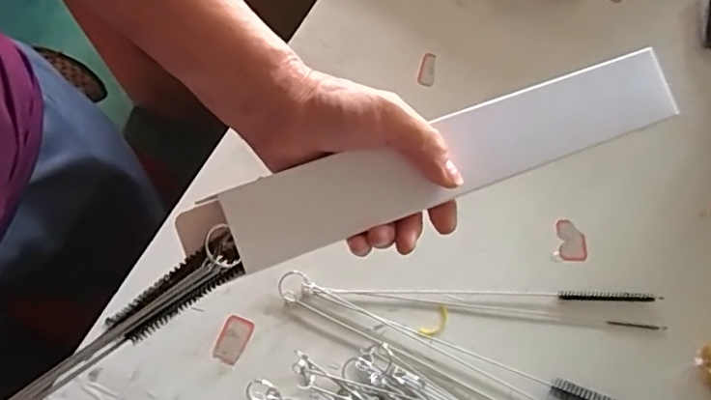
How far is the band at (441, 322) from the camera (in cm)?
47.2
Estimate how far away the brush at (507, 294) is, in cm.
48.0
